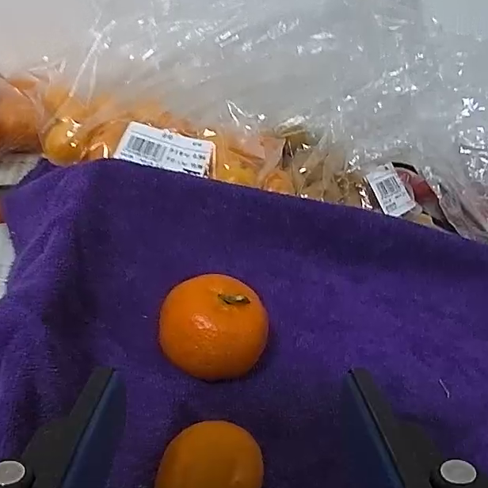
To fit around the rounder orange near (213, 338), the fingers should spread 42 millimeters.
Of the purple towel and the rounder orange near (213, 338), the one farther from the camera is the purple towel.
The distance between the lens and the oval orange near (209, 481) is 129 millimeters.
